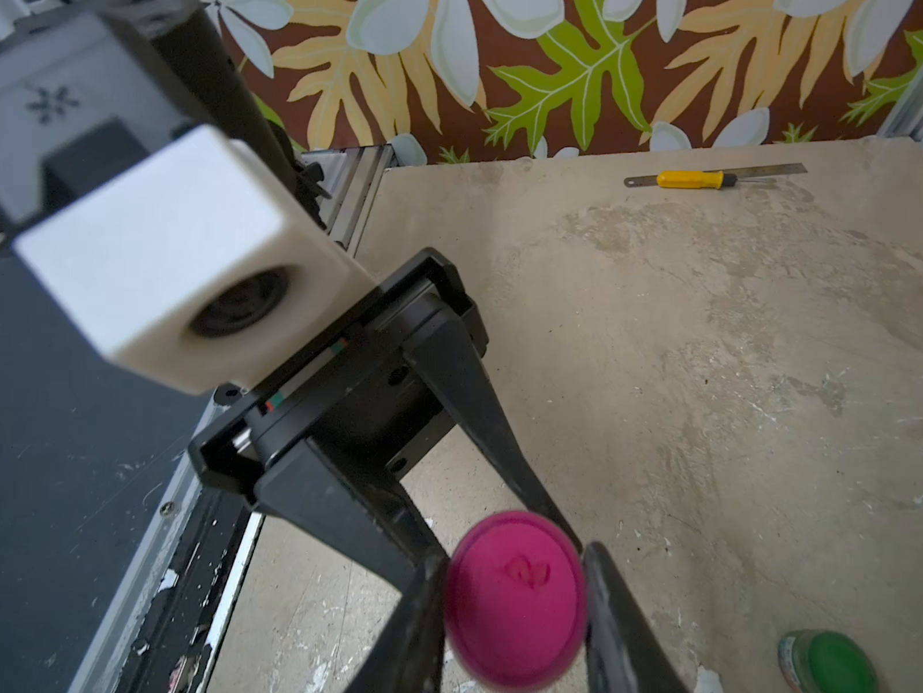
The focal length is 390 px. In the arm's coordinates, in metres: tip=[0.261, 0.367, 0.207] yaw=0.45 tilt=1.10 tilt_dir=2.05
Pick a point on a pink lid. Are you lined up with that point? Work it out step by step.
Pink lid: pixel (516, 601)
Going straight down, the gripper lands at: (512, 568)
Offset right in the image ≈ 0.001 m
Offset up in the image ≈ -0.007 m
Image right, in the arm's axes = (cos(yaw), sin(yaw)) = (cos(0.45), sin(0.45)) = (0.900, 0.435)
Image up, in the arm's axes = (-sin(yaw), cos(yaw)) = (-0.435, 0.900)
Move = offset right × image right + offset up × image up = 0.001 × (0.900, 0.435) + (-0.007) × (-0.435, 0.900) = (0.004, -0.006) m
Goal = tip + move = (0.261, 0.367) + (0.004, -0.006) = (0.265, 0.361) m
Distance to move = √(0.004² + (-0.006)²) = 0.007 m
Lined up (within 0.02 m)? 0.007 < 0.02, so yes
